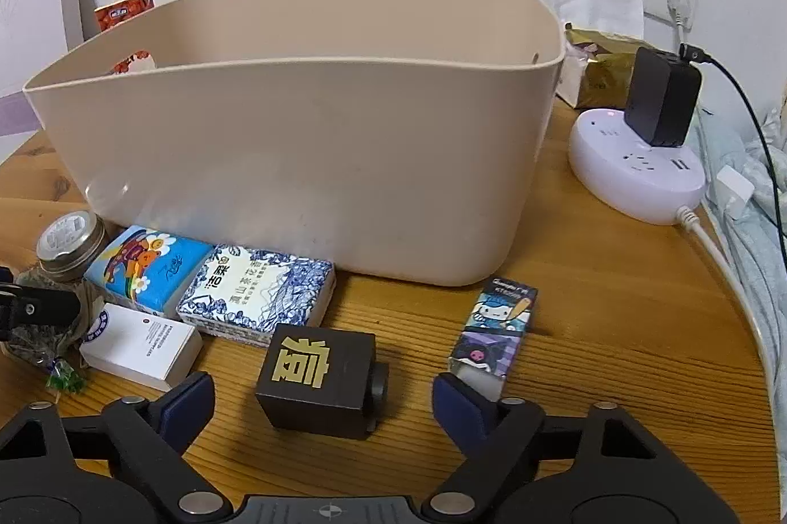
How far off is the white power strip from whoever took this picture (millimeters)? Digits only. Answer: 207
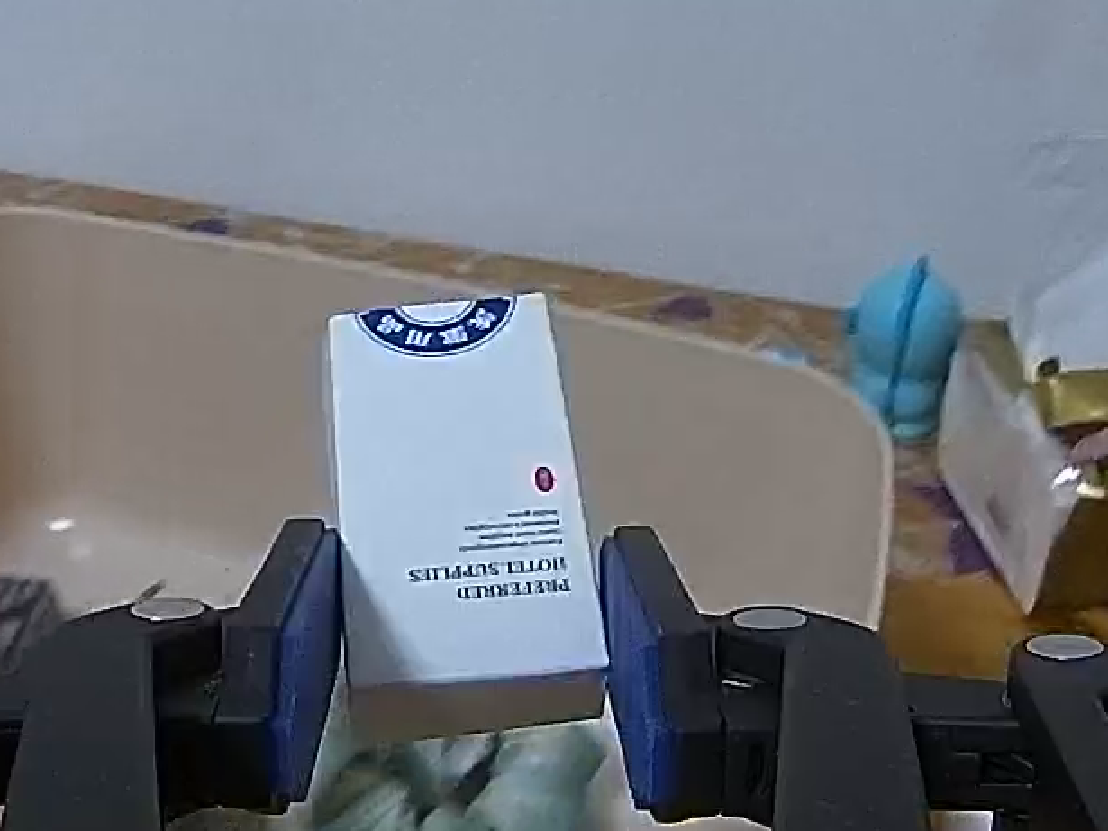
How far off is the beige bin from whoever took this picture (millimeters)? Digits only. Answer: 418
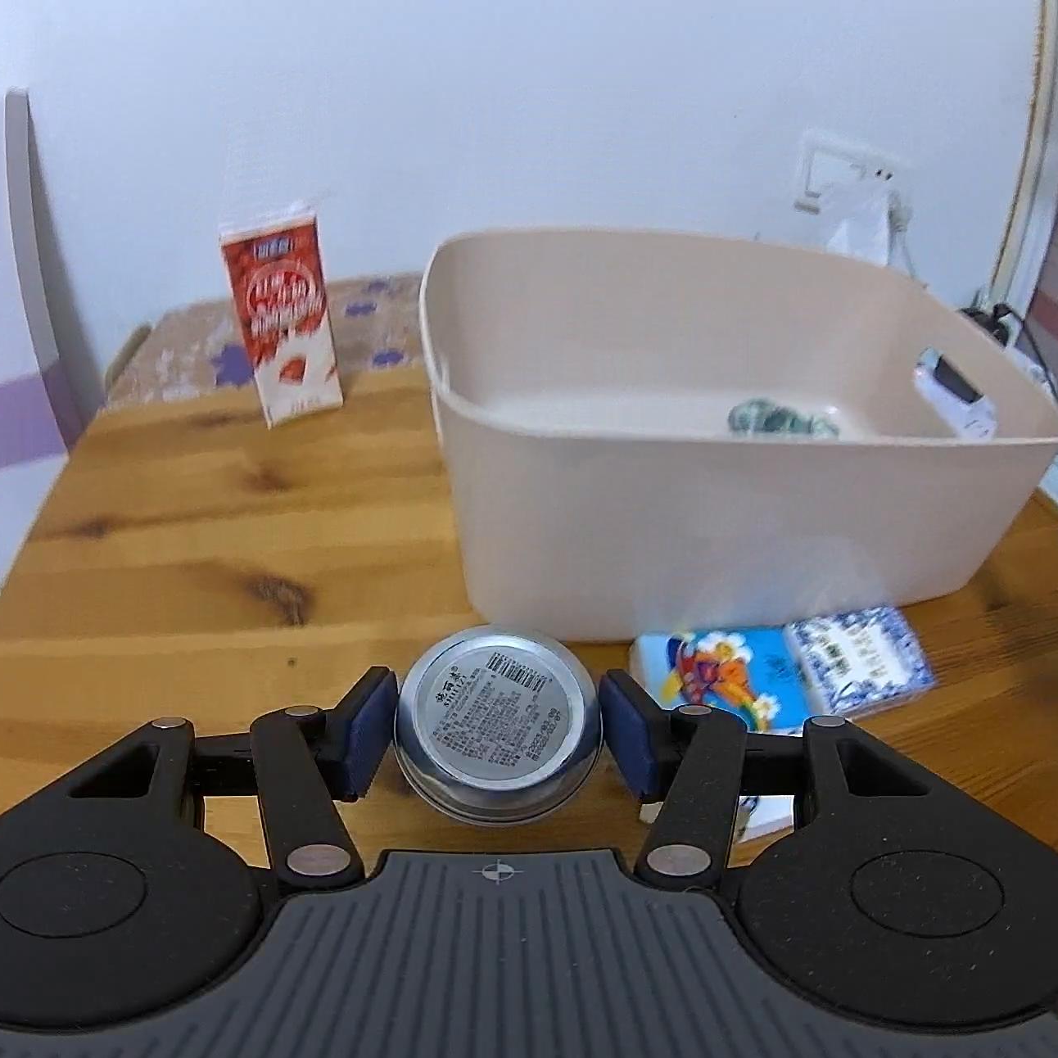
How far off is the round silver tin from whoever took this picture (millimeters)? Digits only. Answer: 127
